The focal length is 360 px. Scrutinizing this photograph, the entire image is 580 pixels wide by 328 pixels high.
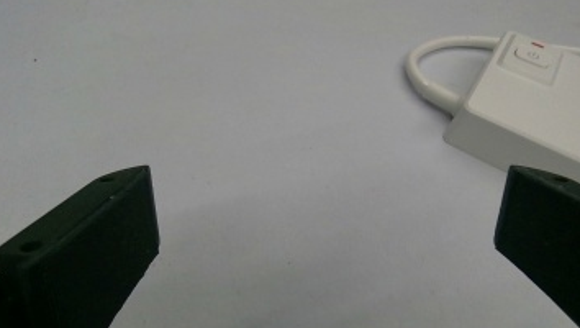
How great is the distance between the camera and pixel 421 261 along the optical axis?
0.470 ft

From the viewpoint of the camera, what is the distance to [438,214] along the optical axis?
0.158 metres

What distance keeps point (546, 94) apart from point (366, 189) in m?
0.105

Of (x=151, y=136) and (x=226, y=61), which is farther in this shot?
(x=226, y=61)

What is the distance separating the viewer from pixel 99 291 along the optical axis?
0.069 metres

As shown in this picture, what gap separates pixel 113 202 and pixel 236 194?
86mm

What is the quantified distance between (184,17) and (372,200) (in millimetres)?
176

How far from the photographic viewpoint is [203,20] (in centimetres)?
24.0

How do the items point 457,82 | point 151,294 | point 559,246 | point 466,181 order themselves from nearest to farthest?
point 559,246
point 151,294
point 466,181
point 457,82

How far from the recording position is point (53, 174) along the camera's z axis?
16.2 centimetres

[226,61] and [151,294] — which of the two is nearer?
[151,294]

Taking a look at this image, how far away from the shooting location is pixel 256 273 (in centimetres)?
13.8

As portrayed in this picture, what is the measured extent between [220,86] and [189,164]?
5.6 cm

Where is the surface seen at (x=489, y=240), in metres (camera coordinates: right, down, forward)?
(0.087, 0.033, 0.151)

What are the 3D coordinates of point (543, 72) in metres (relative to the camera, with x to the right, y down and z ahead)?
(0.133, -0.048, 0.182)

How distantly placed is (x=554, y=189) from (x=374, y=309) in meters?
0.079

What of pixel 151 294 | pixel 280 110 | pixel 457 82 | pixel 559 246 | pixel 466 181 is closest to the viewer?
pixel 559 246

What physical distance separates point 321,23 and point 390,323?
194 millimetres

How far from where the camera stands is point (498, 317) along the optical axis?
13.0 centimetres

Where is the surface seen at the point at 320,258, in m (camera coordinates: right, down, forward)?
(0.012, 0.038, 0.142)

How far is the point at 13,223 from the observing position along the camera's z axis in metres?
0.147

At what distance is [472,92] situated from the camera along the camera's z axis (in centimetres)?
17.3

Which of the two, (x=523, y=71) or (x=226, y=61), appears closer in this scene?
(x=523, y=71)
